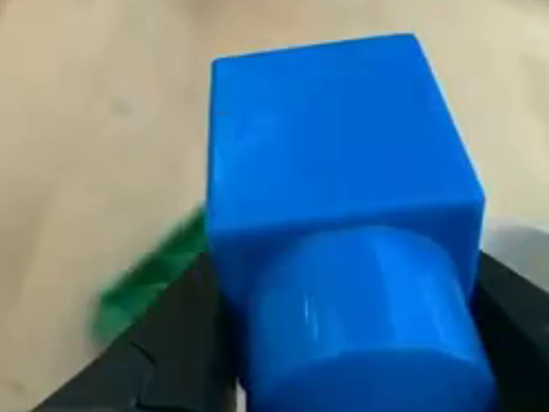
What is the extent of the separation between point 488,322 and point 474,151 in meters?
0.28

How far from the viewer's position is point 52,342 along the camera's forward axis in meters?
0.22

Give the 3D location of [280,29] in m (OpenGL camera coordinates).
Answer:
(0.003, 0.092, -0.368)

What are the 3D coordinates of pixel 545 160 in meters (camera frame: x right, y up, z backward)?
(0.139, 0.024, -0.366)

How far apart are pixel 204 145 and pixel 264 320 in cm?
22.3

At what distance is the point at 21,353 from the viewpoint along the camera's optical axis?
21.7 cm

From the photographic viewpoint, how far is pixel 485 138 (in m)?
0.36

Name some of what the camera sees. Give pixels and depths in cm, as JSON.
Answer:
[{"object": "blue block", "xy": [339, 220], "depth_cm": 8.2}]

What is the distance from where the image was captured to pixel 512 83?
405 millimetres

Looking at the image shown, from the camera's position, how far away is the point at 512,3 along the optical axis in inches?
18.58

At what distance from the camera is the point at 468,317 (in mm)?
80

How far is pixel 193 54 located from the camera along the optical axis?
0.33m

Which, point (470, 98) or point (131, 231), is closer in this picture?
point (131, 231)

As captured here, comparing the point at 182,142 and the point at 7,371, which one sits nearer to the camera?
the point at 7,371

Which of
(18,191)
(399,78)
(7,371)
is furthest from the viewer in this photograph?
(18,191)

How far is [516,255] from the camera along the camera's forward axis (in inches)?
7.89
